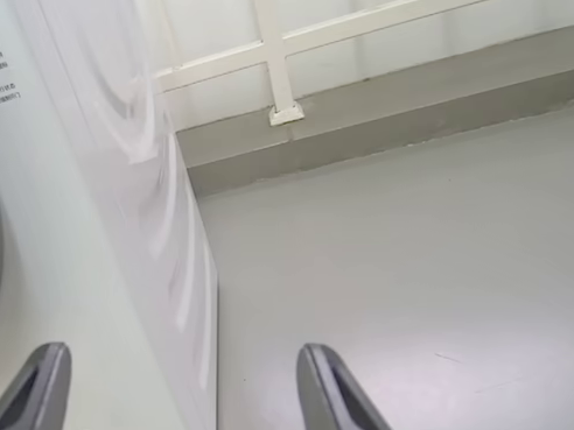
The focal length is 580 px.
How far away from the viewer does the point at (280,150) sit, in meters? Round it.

About 1.13 meters from the camera.

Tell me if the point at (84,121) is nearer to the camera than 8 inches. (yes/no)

No.

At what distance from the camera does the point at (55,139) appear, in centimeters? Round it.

It's 37 centimeters away.

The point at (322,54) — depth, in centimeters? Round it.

Roughly 128 centimeters.

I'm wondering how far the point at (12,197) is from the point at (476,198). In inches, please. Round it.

That's roughly 29 inches.

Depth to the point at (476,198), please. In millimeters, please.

Maybe 962 millimeters.

